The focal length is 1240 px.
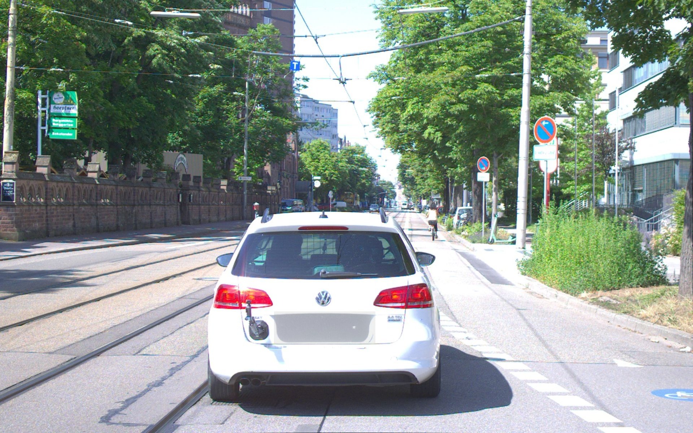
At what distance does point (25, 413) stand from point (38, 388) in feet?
4.29

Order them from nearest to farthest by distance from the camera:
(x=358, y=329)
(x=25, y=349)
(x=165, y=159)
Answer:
(x=358, y=329), (x=25, y=349), (x=165, y=159)

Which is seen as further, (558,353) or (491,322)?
(491,322)

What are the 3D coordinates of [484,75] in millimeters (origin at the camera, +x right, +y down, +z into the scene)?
(5559, -5385, 48939)

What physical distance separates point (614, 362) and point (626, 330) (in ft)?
13.2

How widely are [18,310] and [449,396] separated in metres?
9.00

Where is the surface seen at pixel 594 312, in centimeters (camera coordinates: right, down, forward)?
(370, 148, 1831)

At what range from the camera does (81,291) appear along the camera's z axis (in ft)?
66.7

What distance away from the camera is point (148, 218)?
57.6m

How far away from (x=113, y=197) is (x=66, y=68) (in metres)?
6.84

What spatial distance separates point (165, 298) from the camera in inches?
748

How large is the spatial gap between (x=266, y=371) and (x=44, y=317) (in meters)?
8.65

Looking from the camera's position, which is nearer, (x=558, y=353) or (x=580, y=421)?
(x=580, y=421)

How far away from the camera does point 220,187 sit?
79.2 metres

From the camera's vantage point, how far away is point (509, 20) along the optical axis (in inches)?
1909

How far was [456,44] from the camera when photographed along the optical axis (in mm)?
49946

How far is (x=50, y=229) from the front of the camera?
141 feet

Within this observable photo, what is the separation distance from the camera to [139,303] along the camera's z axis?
1824cm

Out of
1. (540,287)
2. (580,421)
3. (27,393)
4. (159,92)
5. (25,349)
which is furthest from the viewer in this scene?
(159,92)

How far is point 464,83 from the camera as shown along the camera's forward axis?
1960 inches

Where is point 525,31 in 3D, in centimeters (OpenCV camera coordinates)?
(716, -709, 4885)

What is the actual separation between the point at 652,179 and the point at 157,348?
63.3m

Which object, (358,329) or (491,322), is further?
(491,322)
